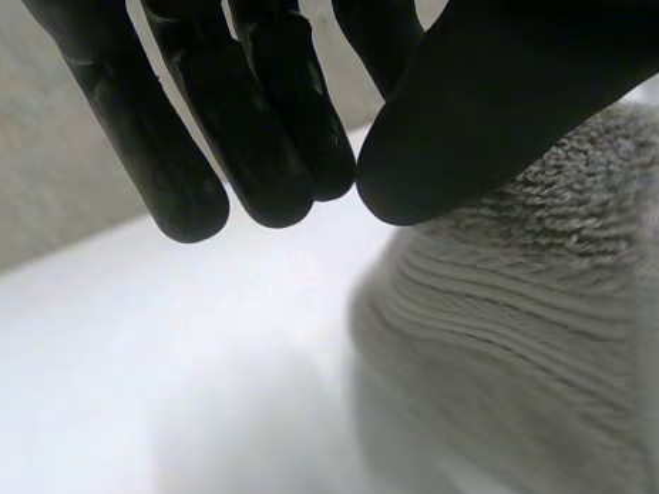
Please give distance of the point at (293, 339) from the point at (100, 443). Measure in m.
approx. 0.129 meters
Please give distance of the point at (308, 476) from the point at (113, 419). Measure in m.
approx. 0.154 meters
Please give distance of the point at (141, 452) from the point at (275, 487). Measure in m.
approx. 0.096 meters
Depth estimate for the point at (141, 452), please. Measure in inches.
approx. 12.4 inches
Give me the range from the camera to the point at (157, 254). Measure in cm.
approx. 57.7 centimeters
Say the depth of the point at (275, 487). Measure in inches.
approx. 10.3 inches
